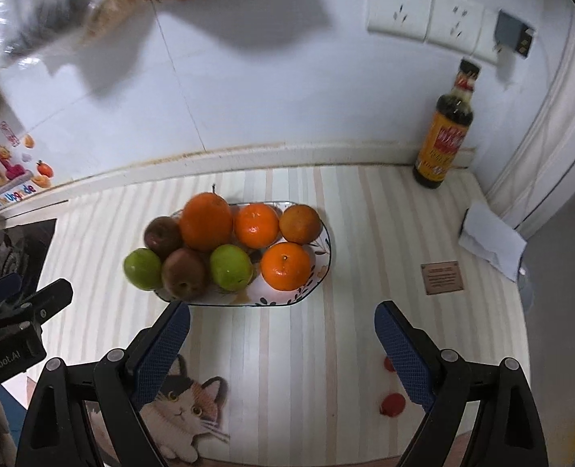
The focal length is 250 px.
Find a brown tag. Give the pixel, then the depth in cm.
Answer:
[443,278], 32.6 cm

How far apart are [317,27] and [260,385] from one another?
0.46 meters

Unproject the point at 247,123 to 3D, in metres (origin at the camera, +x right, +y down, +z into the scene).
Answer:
(-0.064, -0.180, 0.377)

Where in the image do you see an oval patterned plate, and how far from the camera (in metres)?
(320, 271), 0.323 metres

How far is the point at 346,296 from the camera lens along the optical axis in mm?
327

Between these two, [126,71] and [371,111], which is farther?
[371,111]

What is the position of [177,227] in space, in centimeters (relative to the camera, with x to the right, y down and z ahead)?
(-15.6, -0.9, 33.1)

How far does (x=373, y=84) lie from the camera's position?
1.018ft

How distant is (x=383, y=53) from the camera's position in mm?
263

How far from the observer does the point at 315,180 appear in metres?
0.43

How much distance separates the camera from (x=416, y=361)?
7.1 cm

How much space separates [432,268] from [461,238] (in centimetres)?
8.4

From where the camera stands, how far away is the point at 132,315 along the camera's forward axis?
0.32m

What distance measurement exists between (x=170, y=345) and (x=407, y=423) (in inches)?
12.66

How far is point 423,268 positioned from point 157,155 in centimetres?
50.6

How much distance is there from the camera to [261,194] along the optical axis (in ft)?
1.38

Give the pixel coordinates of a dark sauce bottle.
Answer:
(445, 138)

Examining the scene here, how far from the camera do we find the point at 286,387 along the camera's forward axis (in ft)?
0.89

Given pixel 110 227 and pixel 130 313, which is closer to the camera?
pixel 130 313
